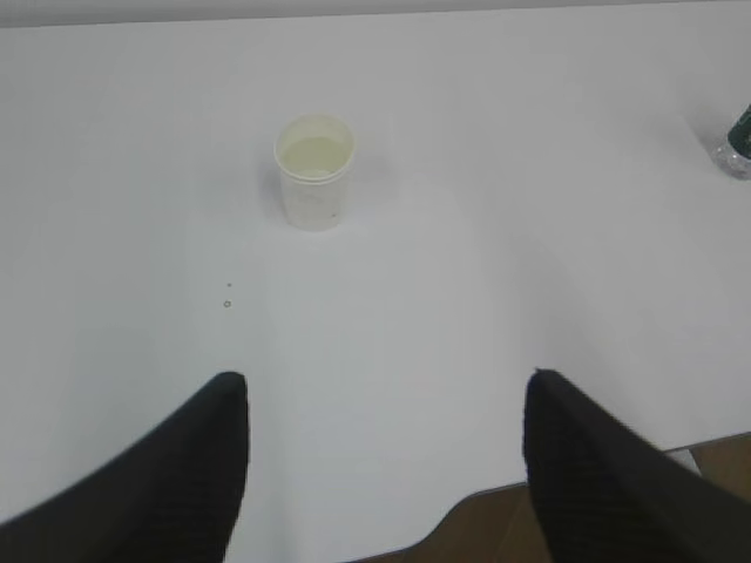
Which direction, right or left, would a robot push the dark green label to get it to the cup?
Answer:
left
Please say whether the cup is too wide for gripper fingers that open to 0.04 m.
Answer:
Yes.
